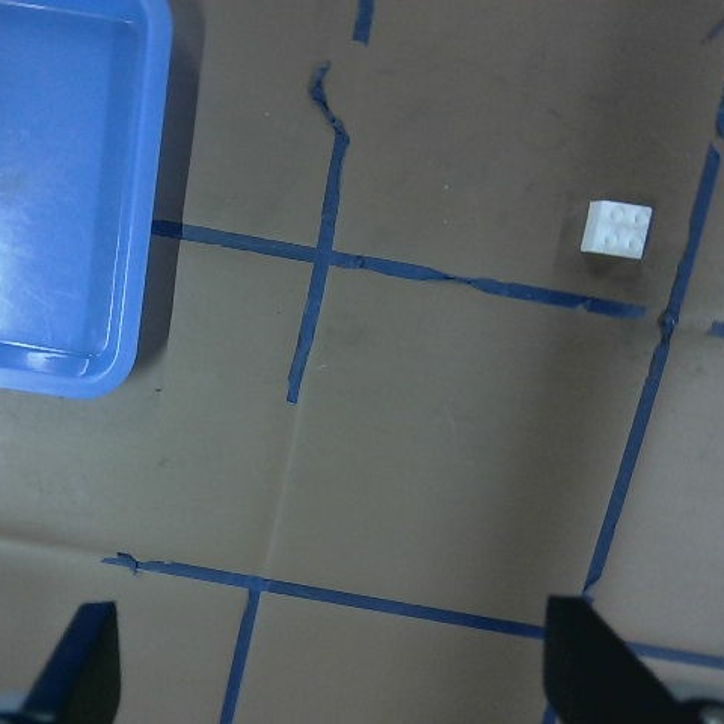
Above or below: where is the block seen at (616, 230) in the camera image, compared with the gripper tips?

In the camera image, the block seen at (616, 230) is above the gripper tips.

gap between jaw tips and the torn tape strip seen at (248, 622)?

0.382 metres away.

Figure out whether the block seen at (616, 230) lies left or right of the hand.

Right, no doubt.

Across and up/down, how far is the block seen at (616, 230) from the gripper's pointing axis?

Aligning the claw with the block seen at (616, 230) in the gripper frame takes 0.200 metres to the right and 0.109 metres up.

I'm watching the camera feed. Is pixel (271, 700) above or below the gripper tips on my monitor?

Pixel (271, 700) appears below the gripper tips in the picture.

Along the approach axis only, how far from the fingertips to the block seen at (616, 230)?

The block seen at (616, 230): 0.294 metres.

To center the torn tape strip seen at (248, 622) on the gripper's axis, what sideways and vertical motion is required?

You'd move 0.034 metres to the left and 0.172 metres down.

